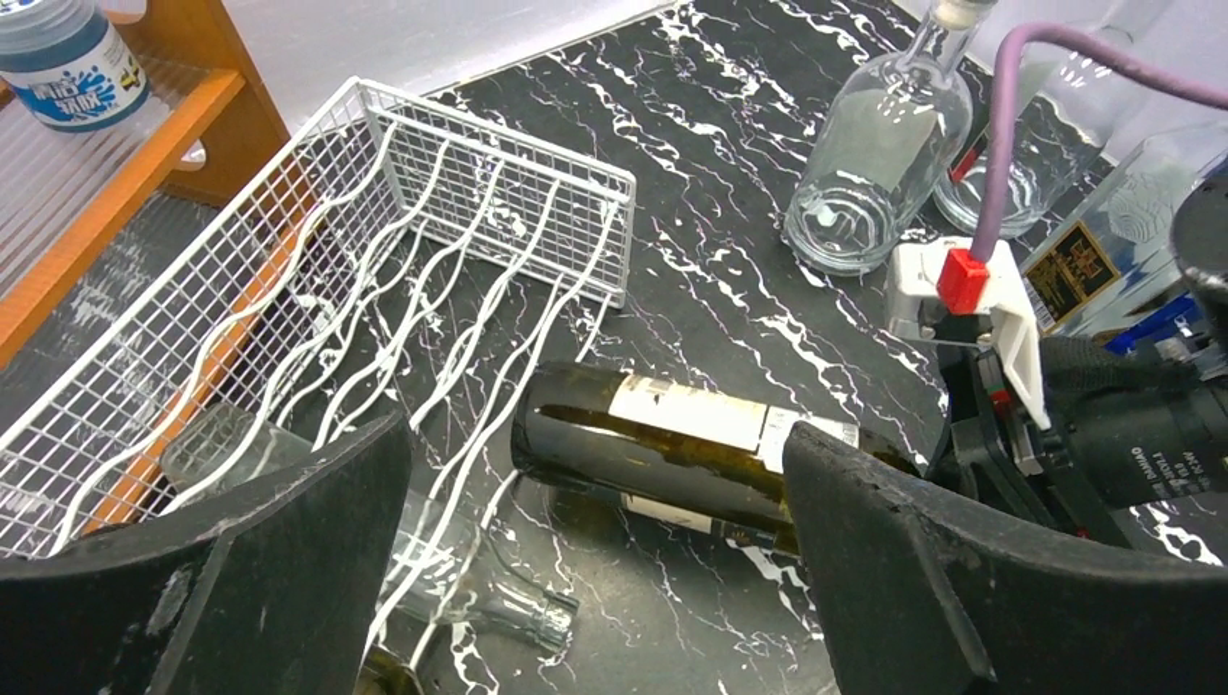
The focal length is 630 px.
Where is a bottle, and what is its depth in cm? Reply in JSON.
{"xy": [892, 133], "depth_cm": 40.5}
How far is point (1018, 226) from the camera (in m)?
0.54
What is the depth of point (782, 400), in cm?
46.7
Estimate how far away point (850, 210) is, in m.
0.46
